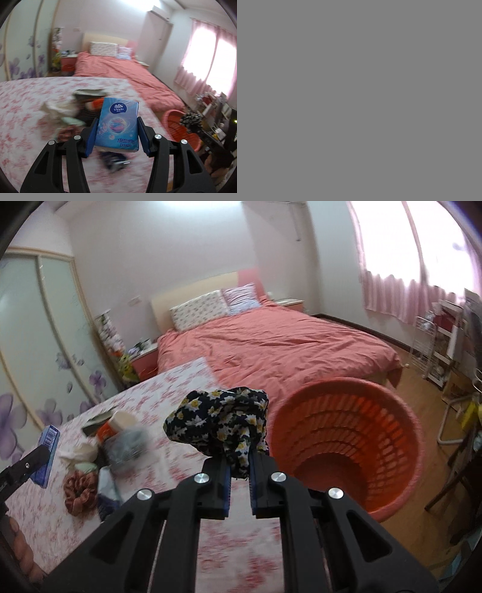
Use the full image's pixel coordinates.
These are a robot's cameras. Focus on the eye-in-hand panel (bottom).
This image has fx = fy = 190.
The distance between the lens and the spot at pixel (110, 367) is 206.6 centimeters.
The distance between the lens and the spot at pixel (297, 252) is 213.1 centimeters.
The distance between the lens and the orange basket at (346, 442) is 39.6 centimeters.
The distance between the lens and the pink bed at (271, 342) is 119.0 centimeters.
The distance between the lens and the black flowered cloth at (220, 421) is 10.3 centimeters.
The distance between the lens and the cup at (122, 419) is 28.3 centimeters.
